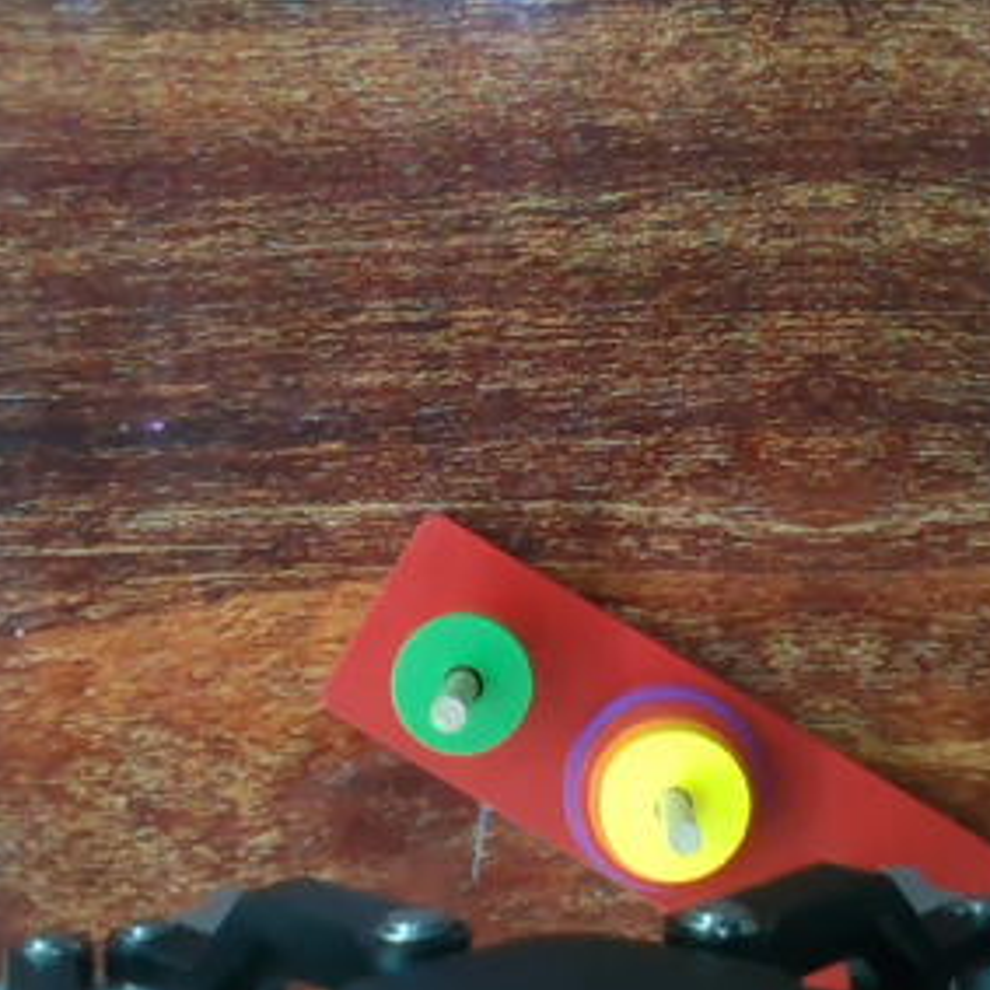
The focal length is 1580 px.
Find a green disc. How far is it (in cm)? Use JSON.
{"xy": [463, 645], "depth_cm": 37.4}
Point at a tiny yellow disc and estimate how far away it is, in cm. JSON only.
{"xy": [666, 760], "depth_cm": 37.6}
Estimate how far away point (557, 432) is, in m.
0.416
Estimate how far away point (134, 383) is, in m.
0.414
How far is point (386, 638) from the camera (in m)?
0.407
